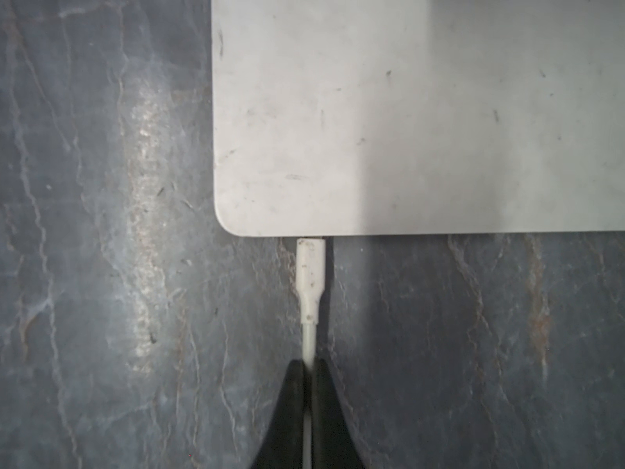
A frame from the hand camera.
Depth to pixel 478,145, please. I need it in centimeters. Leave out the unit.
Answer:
10.5
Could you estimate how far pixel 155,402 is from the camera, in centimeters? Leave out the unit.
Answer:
9.9
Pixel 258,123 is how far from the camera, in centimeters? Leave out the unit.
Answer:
8.9
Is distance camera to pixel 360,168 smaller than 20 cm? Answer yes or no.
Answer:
Yes
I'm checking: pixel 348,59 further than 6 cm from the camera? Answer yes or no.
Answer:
Yes
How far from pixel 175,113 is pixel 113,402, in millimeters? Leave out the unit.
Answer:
104
